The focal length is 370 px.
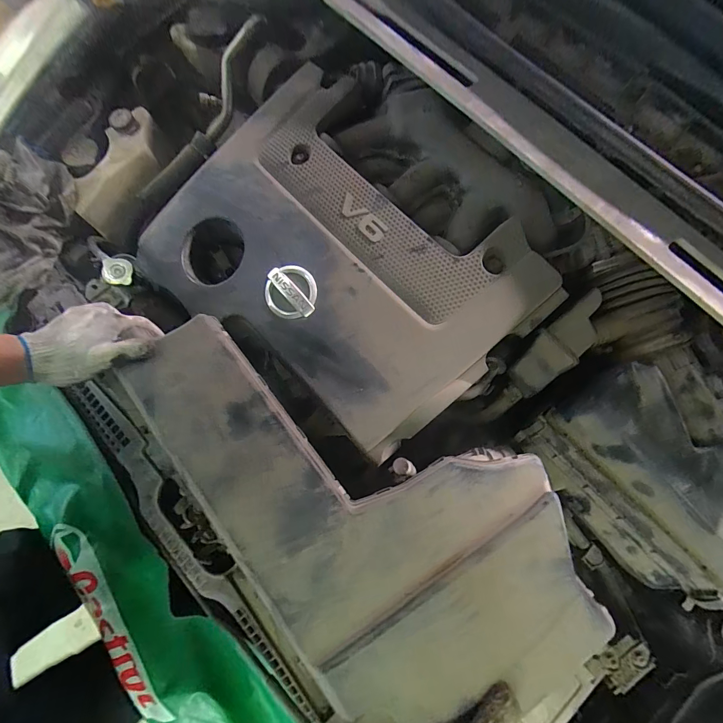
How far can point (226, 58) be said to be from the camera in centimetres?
62.8

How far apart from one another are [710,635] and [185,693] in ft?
2.359

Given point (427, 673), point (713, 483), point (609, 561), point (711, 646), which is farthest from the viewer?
point (609, 561)

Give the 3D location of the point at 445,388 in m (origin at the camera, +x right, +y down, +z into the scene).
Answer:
(0.104, 0.034, 0.453)

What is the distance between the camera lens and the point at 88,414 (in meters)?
0.544

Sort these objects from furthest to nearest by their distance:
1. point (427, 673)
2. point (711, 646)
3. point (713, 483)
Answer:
point (711, 646)
point (713, 483)
point (427, 673)

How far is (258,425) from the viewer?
409 mm

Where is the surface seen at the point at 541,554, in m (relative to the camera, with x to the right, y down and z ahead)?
(0.178, 0.191, 0.365)

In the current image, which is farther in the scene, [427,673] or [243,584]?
[243,584]

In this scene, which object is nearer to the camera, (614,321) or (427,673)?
(427,673)

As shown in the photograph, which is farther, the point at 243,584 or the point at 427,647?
the point at 243,584

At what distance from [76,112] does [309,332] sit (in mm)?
611

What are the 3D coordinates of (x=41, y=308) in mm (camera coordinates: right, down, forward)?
(-514, -84, 592)

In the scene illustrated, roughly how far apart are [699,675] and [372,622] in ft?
1.403

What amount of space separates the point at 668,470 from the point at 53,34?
109.3 centimetres

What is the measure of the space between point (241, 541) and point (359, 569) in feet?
0.421

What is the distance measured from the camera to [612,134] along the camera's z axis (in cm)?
44.0

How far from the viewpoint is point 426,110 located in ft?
1.678

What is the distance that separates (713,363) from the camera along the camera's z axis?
494 mm

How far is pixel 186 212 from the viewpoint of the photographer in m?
0.547

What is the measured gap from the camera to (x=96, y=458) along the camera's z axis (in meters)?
0.542

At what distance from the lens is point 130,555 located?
0.636 m

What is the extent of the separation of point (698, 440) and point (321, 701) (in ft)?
1.712
